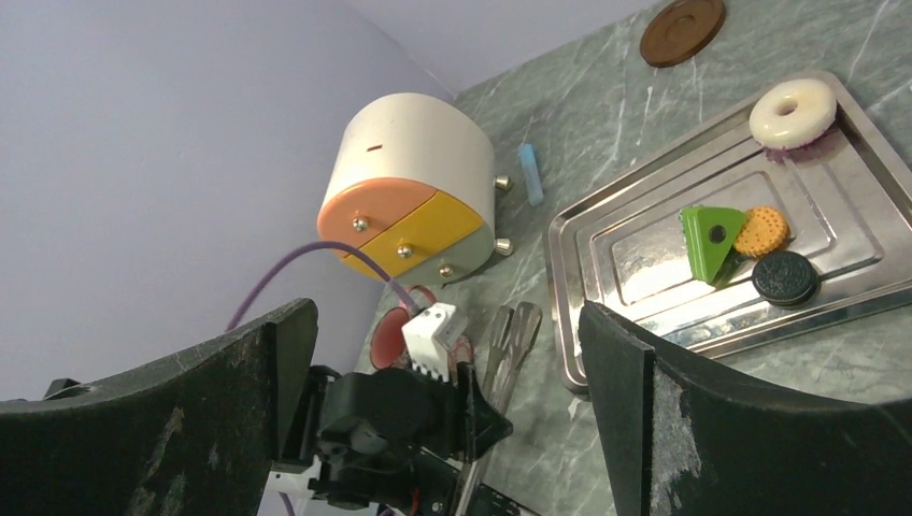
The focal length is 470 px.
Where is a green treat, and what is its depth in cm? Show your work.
Pixel: (713, 225)
Edge pixels: (684, 227), (729, 250)
Apparent span = sqrt((729 - 684)^2 + (250 - 227)^2) = 51 px
True span: about 4.6 cm
Depth = focal length * true span / apparent span = 470 * 4.6 / 51 = 42.4 cm
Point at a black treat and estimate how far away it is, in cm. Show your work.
Pixel: (786, 280)
Edge pixels: (765, 298), (806, 258)
Apparent span = sqrt((806 - 765)^2 + (298 - 258)^2) = 57 px
True span: about 4.6 cm
Depth = focal length * true span / apparent span = 470 * 4.6 / 57 = 37.9 cm
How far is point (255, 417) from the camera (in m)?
0.108
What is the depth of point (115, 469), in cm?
6.5
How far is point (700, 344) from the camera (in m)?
0.436
